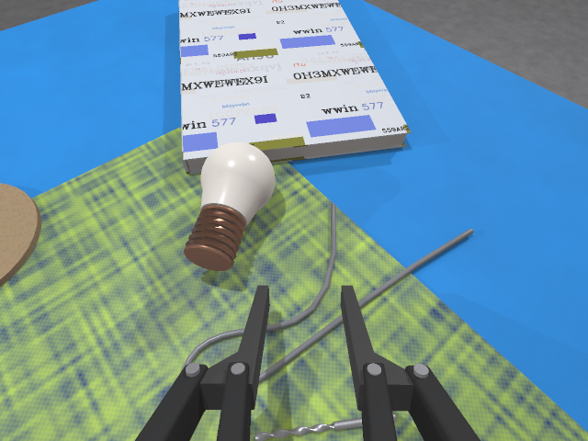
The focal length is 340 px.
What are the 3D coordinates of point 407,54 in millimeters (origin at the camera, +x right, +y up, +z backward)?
(106, 155, -315)

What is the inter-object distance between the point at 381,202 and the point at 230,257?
10.8cm

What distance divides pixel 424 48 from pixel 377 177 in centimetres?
17.7

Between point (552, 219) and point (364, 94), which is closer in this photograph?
point (552, 219)

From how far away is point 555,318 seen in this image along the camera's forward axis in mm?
180

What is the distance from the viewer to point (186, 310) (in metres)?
0.175

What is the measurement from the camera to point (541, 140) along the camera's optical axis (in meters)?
0.256

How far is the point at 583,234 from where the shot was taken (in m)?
0.210

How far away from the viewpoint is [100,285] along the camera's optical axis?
0.595ft

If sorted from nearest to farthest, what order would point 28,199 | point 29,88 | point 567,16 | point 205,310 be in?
point 205,310, point 28,199, point 29,88, point 567,16

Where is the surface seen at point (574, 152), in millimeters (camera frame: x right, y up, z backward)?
(208, 51, -250)

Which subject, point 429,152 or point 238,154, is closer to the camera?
point 238,154

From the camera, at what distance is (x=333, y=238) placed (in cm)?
19.8

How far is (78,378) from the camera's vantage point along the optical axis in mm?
156

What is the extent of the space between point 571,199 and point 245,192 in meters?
0.216

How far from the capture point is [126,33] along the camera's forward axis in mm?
322

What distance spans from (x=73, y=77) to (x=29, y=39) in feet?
0.273

